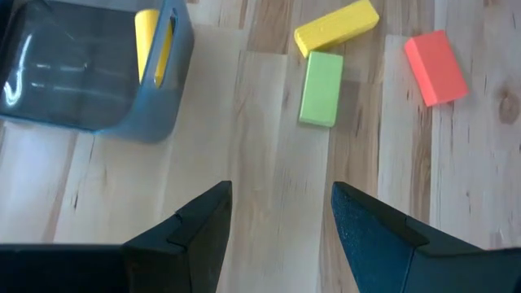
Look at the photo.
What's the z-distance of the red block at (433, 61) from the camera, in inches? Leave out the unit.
8.7
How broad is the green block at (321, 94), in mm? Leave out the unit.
28
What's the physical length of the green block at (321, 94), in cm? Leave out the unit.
6.2
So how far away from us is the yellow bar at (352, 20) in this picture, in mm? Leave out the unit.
228
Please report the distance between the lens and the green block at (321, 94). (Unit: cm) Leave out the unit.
22.0
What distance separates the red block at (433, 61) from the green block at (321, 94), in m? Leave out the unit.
0.100
